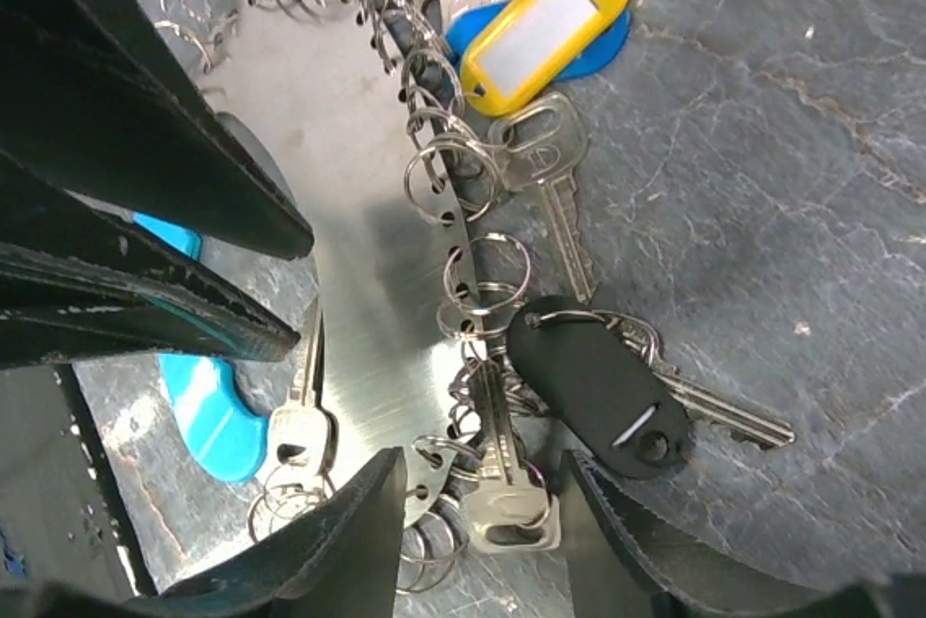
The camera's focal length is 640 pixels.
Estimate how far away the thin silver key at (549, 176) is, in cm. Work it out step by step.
Actual span ≈ 5.3 cm
Edges: (530, 106), (586, 304)
Span in the image = √((586 - 530)² + (304 - 106)²) = 206 px
Distance from the camera = focal length · actual span / span in the image = 640 · 5.3 / 206 = 16.5 cm
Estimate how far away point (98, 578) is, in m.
0.233
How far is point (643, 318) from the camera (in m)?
0.149
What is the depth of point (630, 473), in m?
0.142
